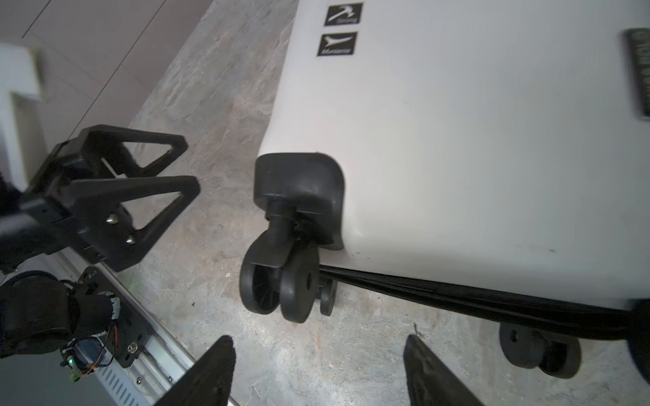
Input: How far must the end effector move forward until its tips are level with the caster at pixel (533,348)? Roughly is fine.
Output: 0.09 m
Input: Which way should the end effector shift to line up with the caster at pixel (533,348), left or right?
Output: right
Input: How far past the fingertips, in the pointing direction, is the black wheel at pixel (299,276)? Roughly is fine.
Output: 0.06 m
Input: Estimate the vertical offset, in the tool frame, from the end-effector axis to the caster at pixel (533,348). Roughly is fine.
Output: down 0.13 m
